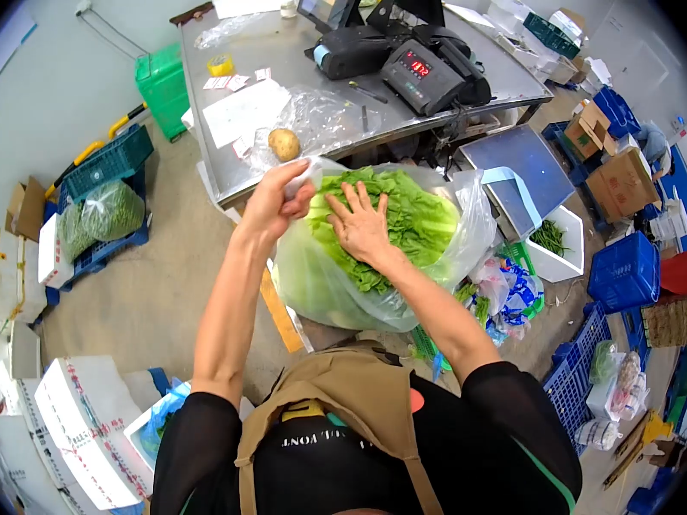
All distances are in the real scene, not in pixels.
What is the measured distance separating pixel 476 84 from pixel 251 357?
155.4cm

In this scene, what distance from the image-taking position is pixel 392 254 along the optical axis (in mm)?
428

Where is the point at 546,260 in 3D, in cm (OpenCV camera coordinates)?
(125.9, 1.5, 128.5)

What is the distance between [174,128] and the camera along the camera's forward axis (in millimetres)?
1493

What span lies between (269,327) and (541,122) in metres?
2.892

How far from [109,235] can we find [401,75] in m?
1.668

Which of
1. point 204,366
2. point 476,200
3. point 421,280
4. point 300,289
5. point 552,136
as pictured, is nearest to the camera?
point 204,366

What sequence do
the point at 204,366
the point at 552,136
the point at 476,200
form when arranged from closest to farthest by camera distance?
the point at 204,366
the point at 476,200
the point at 552,136

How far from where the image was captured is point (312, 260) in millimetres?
434

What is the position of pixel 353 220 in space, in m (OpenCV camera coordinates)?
(0.017, -0.064, 0.458)

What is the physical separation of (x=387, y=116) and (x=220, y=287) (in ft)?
2.201

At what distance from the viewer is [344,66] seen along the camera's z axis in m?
0.692

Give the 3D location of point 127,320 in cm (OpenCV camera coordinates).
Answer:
(-145.6, 42.7, 130.7)

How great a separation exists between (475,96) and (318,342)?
96.6 centimetres

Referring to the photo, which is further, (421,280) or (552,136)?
(552,136)

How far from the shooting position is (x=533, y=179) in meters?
0.947

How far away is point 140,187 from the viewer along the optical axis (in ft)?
4.699

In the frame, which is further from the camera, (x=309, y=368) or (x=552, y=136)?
(x=552, y=136)

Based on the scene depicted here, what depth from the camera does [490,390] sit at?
23.7 cm

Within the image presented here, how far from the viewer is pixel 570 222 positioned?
1340 mm

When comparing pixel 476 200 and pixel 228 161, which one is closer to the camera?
pixel 476 200

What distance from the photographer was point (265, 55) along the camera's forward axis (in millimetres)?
806

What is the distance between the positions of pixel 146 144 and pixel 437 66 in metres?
1.711
